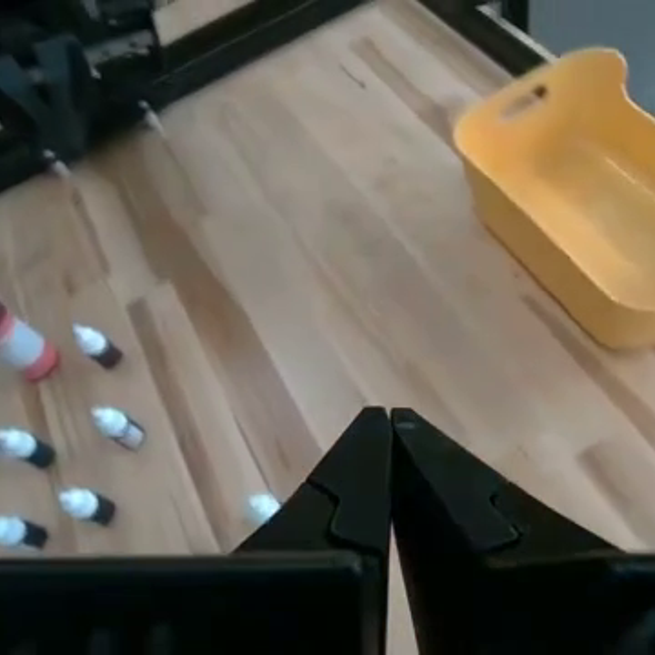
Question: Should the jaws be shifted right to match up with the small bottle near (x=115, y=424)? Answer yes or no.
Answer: No

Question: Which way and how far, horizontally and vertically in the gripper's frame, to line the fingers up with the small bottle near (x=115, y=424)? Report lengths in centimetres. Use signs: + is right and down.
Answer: (-16.2, 14.6)

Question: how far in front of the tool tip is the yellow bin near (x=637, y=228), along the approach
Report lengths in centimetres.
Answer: 33.5

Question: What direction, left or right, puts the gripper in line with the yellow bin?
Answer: right

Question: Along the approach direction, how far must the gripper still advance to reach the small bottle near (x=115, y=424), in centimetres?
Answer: 25.6

